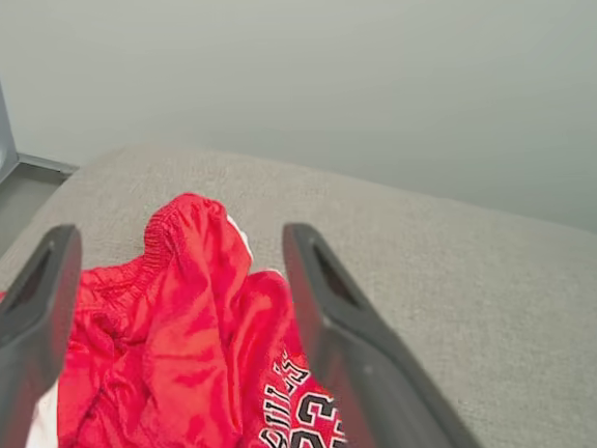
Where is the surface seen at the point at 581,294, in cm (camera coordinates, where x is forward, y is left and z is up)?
(39.7, -19.3, -4.8)

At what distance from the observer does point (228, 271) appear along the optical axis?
30.2 cm

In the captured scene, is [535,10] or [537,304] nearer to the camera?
[537,304]

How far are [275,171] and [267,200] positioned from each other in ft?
0.17

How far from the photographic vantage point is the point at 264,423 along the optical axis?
0.24m

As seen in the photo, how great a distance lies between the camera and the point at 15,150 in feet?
2.66

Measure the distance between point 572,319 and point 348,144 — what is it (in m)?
0.40

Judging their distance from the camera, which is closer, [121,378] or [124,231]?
[121,378]

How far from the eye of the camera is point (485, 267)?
0.40 meters

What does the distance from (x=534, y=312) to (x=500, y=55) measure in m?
0.36

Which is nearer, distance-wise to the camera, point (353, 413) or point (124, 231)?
point (353, 413)

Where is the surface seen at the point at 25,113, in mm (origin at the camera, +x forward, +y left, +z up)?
(754, 440, 180)

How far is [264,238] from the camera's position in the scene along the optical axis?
38.0 cm

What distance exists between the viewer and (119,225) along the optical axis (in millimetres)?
371

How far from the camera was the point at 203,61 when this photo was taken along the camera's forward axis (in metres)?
0.66

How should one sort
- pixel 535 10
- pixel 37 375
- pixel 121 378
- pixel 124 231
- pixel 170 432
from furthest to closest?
pixel 535 10, pixel 124 231, pixel 121 378, pixel 170 432, pixel 37 375

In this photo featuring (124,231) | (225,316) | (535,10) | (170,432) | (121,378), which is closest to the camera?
(170,432)

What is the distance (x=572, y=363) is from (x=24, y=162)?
2.739 feet

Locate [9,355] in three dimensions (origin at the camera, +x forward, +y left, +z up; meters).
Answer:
(0.068, 0.041, -0.019)

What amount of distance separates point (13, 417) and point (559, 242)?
44.8cm

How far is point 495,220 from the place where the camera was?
45.6cm

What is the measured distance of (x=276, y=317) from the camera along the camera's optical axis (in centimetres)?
27.6

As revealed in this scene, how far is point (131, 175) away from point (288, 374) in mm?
243
